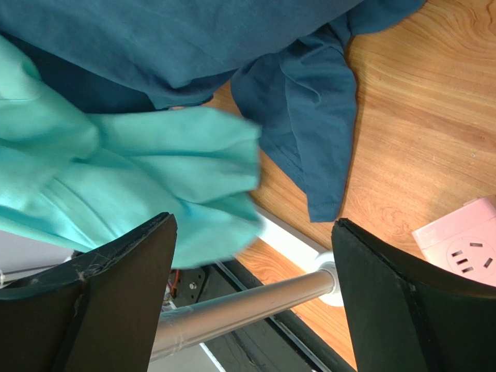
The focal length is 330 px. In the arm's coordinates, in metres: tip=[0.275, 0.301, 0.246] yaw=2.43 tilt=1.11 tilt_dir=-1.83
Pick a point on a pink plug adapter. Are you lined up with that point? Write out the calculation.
Pink plug adapter: pixel (474, 242)
Spot straight below the gripper: (411, 211)
Offset right in the image ≈ 0.059 m
Offset up in the image ≈ -0.019 m
Image right, in the arm's axes = (cos(yaw), sin(yaw)) = (cos(2.43), sin(2.43)) = (-0.757, 0.653)
Image up, in the arm's axes = (-sin(yaw), cos(yaw)) = (-0.653, -0.757)
Move = offset right × image right + offset up × image up = 0.059 × (-0.757, 0.653) + (-0.019) × (-0.653, -0.757) = (-0.032, 0.053) m
New position = tip + move = (0.275, 0.301) + (-0.032, 0.053) = (0.243, 0.354) m
Length of the move = √((-0.032)² + 0.053²) = 0.062 m
Lined up (within 0.02 m)? 0.062 ≥ 0.02, so no
